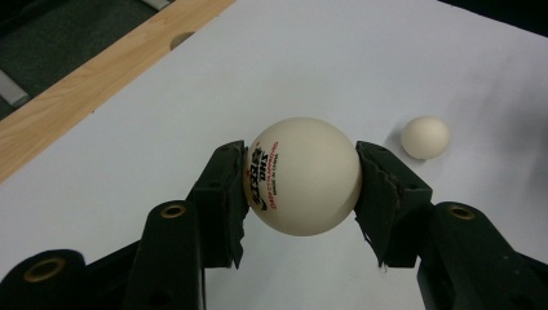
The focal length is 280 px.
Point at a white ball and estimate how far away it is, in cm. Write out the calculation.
Location: (425, 134)
Edge pixels: (425, 116), (425, 158)
Size in pixels = 158 - 116 = 42 px
Real size: about 3.7 cm
Distance from the camera = focal length * real size / size in pixels = 280 * 3.7 / 42 = 24.7 cm
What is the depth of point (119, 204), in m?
0.25
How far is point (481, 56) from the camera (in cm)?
33.6
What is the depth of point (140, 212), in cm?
24.4
